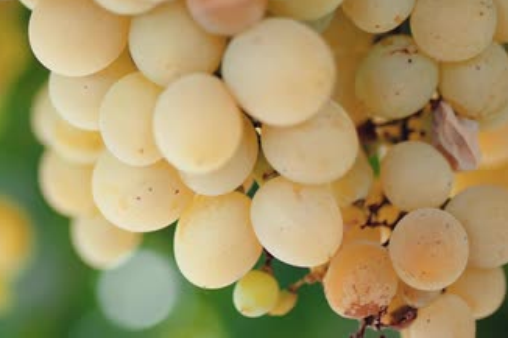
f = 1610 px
What's the camera's distance to the yellow grape at x=197, y=123, in inches? A rough figure will do. 11
1 in of clearance, enough for the yellow grape at x=197, y=123? Yes.
Report the depth value at the translucent grape at x=279, y=72. Give it in inches. A rough figure will do. 11
